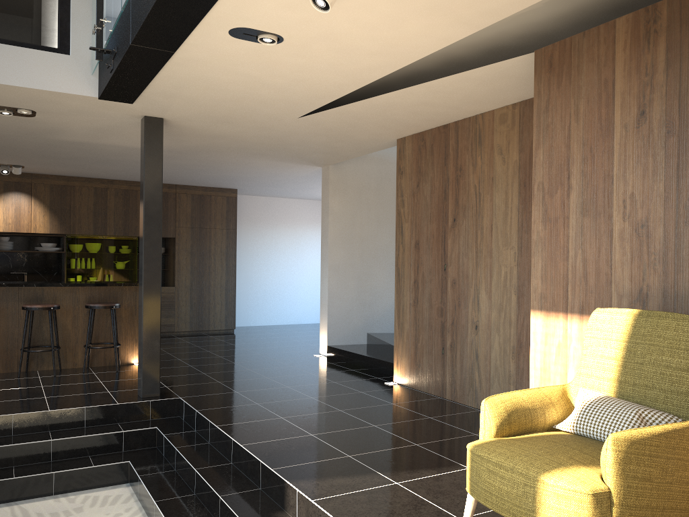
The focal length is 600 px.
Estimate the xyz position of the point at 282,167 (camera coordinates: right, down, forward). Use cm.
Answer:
(-90, -144, 863)

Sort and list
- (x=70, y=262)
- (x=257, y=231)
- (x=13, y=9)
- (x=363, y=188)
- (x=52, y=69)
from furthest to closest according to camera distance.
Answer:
(x=13, y=9)
(x=257, y=231)
(x=70, y=262)
(x=363, y=188)
(x=52, y=69)

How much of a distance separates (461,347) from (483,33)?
277 cm

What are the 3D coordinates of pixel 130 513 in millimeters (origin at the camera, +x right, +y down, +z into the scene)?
(-1565, 1811, 4372)

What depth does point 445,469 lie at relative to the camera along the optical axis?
12.5 ft

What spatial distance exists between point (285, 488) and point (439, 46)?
290 cm

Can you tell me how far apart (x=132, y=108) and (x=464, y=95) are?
2.95m

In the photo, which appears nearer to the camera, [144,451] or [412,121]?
[144,451]

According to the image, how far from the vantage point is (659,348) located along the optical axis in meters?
2.79

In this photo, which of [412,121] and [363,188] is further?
[363,188]

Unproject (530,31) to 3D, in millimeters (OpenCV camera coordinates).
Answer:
(1351, -1708, 4331)

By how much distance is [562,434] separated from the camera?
9.28ft

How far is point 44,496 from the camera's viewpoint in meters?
4.66

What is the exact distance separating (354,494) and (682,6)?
10.2ft

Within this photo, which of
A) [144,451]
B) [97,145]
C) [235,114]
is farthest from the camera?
[97,145]

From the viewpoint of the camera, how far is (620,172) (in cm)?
329

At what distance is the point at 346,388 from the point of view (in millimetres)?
6285

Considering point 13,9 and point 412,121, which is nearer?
point 412,121

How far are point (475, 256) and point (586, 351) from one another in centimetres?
241

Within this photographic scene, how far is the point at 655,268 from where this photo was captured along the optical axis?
3109mm

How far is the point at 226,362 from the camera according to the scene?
780cm

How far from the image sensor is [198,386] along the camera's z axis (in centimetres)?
625

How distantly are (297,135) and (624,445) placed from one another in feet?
16.3
